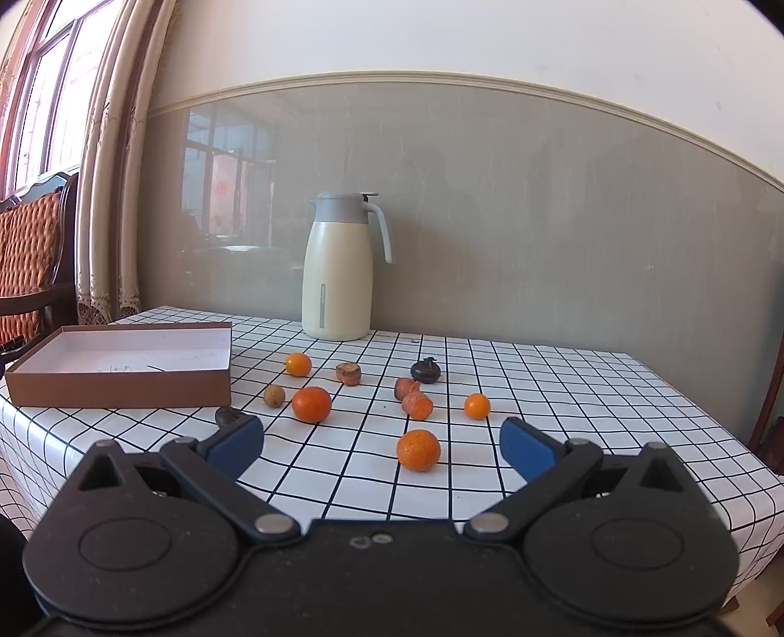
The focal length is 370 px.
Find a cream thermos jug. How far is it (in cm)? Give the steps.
Location: (338, 255)
Edges: (341, 340), (354, 192)
Apparent size = sqrt((354 - 341)^2 + (340 - 192)^2) = 149 px
Actual size ≈ 27.4 cm
Distance = focal length * actual size / apparent size = 370 * 27.4 / 149 = 68.0 cm
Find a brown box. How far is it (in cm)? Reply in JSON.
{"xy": [72, 363], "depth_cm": 42.9}
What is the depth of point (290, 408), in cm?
41.9
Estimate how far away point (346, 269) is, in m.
0.650
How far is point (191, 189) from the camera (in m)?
0.789
